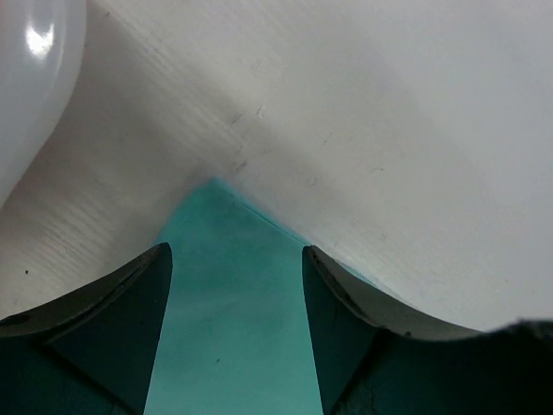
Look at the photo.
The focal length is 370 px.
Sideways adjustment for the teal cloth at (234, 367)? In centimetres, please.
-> left: 0.3 cm
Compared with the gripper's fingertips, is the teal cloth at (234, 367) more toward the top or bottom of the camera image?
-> bottom
